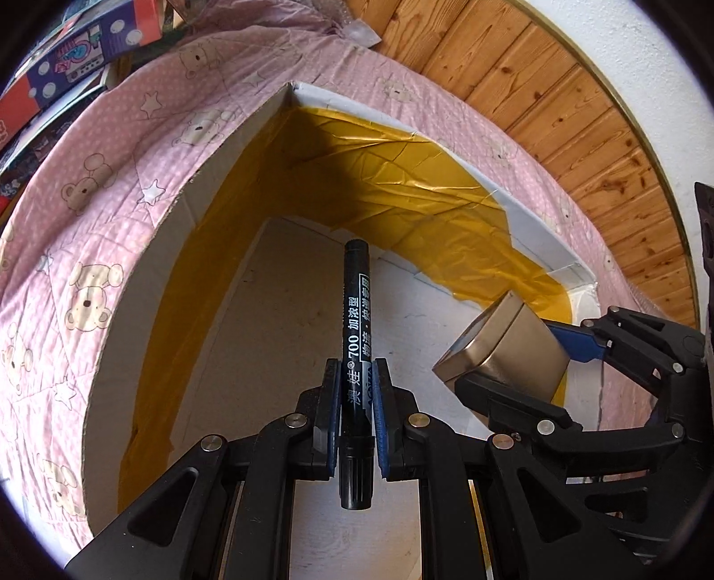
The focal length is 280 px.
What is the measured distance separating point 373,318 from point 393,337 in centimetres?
2.1

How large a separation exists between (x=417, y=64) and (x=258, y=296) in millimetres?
459

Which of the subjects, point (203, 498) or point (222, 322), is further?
point (222, 322)

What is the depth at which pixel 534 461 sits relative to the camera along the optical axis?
0.176 feet

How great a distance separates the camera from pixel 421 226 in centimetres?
16.4

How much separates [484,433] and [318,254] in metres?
0.21

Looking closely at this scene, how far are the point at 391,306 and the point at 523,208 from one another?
0.12 metres

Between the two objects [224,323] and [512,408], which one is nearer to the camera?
[512,408]

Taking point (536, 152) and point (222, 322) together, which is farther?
point (536, 152)

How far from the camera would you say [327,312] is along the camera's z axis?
19.5 centimetres

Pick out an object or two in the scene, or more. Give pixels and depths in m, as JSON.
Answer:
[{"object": "black marker", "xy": [356, 312], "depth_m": 0.129}]

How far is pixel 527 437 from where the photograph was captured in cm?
7.6

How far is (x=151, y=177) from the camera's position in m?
0.18

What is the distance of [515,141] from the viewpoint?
378 millimetres

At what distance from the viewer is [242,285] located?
0.582ft

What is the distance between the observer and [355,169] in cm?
13.4

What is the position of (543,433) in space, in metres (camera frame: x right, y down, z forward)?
(0.065, 0.047, 0.069)

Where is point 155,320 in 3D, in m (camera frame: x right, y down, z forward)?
(-0.070, 0.008, 0.079)
